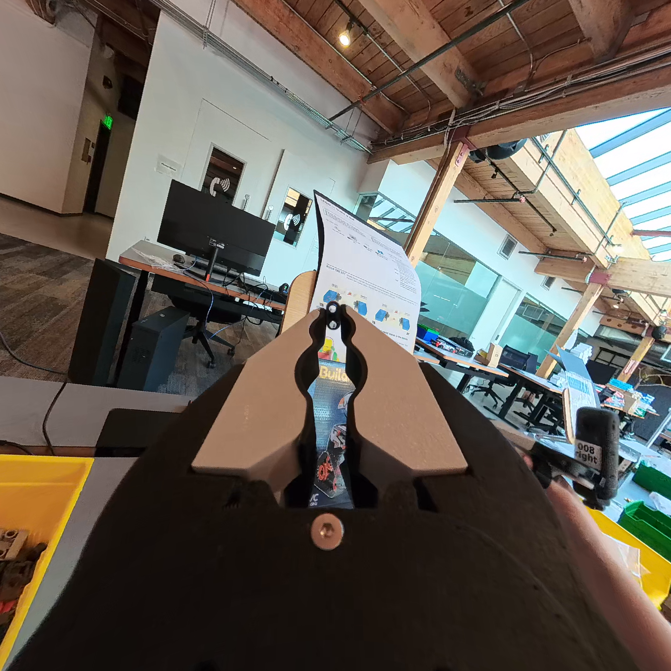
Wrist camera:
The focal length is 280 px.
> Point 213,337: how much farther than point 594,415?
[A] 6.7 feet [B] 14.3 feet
[A]
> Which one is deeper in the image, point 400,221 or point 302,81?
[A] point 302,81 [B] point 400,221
[B]
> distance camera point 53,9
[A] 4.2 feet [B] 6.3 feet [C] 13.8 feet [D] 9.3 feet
[C]
